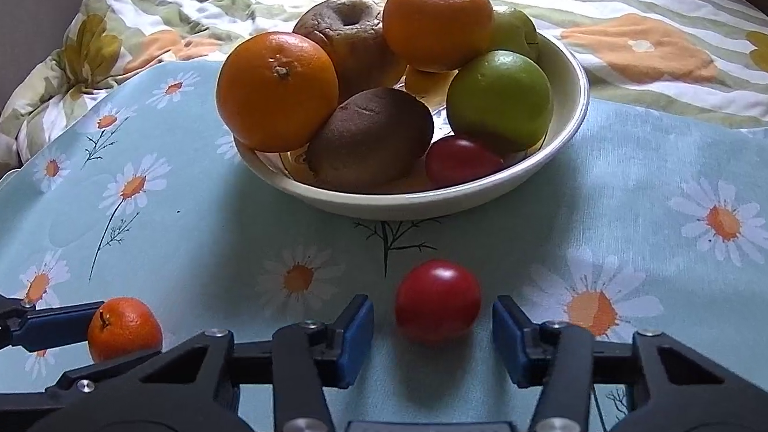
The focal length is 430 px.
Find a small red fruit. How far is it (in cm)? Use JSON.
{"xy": [439, 300], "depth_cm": 13.3}
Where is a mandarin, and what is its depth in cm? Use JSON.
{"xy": [279, 83], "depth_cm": 17.8}
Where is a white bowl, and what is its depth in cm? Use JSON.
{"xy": [567, 75], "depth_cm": 22.9}
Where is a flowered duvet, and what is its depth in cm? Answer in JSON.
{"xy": [672, 44], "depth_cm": 64.8}
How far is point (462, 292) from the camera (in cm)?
13.6
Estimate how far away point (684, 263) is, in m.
0.17
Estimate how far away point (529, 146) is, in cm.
19.8
